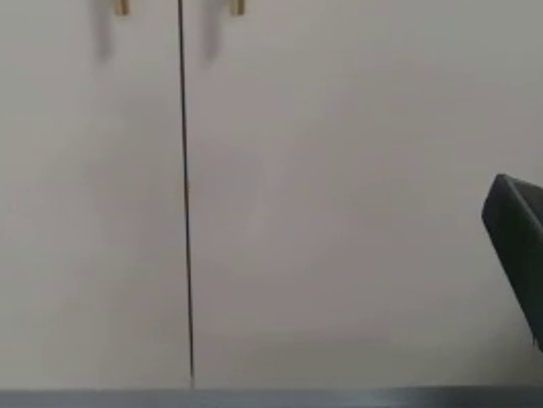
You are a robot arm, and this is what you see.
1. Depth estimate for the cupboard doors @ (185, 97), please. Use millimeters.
Looks like 547 mm.
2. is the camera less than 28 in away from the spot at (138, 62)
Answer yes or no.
yes
